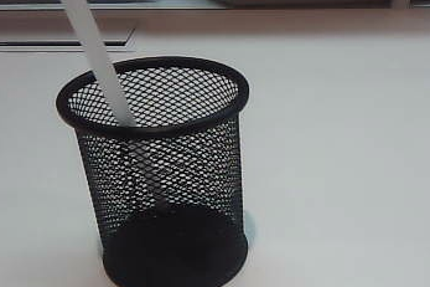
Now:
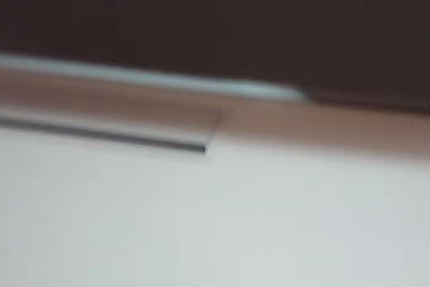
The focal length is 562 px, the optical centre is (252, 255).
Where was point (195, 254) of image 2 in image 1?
hidden
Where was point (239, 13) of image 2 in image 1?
out of view
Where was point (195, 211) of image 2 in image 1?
hidden
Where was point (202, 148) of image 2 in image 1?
[122, 43]
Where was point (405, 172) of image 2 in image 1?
[318, 43]
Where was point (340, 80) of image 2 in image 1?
out of view
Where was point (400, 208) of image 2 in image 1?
[316, 65]
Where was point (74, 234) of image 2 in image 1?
[0, 106]
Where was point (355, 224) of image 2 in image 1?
[274, 78]
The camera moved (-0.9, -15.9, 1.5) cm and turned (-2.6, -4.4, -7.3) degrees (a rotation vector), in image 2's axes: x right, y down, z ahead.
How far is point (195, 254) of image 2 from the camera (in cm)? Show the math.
Same point in image 1: hidden, so can't triangulate
Estimated depth ≈ 47.7 cm
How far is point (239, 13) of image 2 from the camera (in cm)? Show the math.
Same point in image 1: out of view, so can't triangulate
Estimated depth ≈ 62.5 cm
